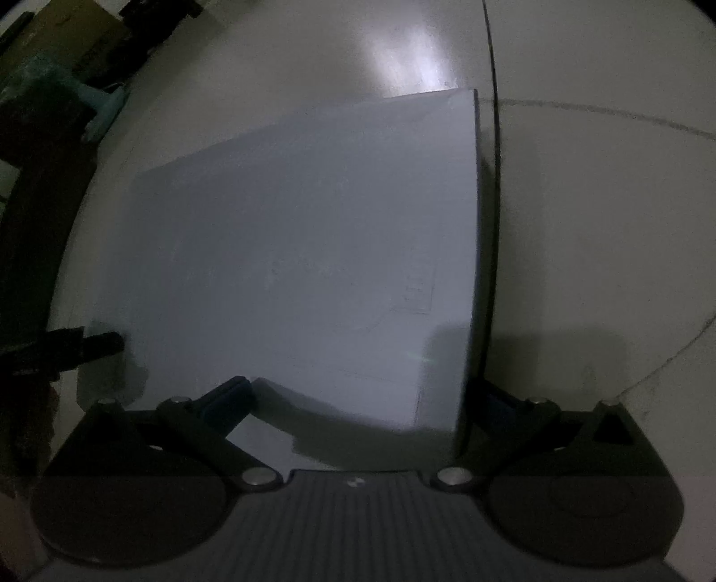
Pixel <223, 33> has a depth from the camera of 54.9 centimeters.
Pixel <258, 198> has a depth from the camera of 17.8 centimeters.
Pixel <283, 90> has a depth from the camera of 34.7 centimeters.
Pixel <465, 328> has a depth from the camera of 11.4 centimeters.
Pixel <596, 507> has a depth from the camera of 3.8 centimeters.
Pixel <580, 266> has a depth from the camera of 17.3 centimeters.
